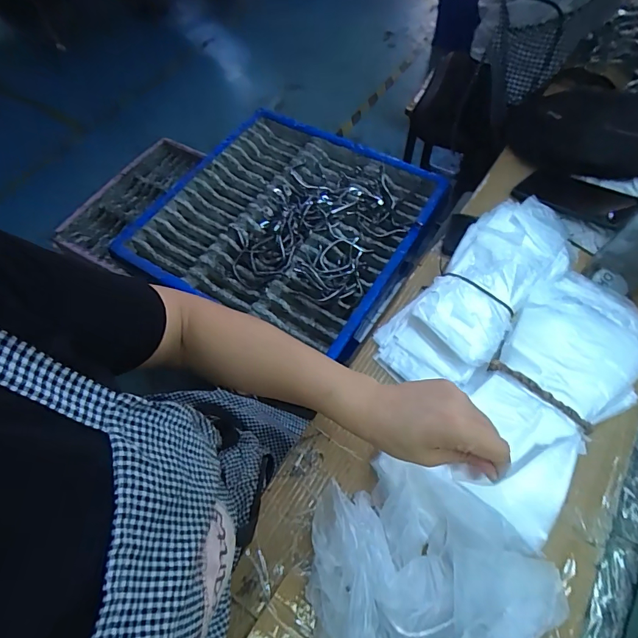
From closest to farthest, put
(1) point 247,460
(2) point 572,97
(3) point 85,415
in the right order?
(3) point 85,415
(1) point 247,460
(2) point 572,97

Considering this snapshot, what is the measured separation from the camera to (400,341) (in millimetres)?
528

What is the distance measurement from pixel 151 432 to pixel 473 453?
23.7 centimetres

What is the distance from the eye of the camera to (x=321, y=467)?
19.02 inches

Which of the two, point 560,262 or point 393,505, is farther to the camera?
point 560,262

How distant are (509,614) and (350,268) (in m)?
0.61

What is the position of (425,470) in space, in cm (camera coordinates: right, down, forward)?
(11.0, 15.6, 43.3)

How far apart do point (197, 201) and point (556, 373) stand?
850 millimetres

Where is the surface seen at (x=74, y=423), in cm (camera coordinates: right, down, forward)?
(-13.8, 5.9, 23.9)

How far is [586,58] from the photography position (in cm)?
78.5

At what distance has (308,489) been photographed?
0.47m

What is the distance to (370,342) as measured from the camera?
55.6cm

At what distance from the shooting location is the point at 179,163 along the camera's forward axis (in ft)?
5.28

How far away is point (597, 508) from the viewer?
43.9 cm

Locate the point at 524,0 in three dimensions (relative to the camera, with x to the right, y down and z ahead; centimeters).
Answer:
(37.0, -57.2, 73.3)

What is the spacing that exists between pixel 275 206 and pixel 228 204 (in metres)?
0.13

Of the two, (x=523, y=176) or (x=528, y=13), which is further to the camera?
(x=528, y=13)

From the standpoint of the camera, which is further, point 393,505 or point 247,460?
point 247,460

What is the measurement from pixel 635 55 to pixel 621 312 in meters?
0.60

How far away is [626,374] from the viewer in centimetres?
45.7

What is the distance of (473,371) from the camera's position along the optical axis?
1.633 feet

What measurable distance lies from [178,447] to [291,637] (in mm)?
251

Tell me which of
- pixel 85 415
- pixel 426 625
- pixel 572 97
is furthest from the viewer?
pixel 572 97
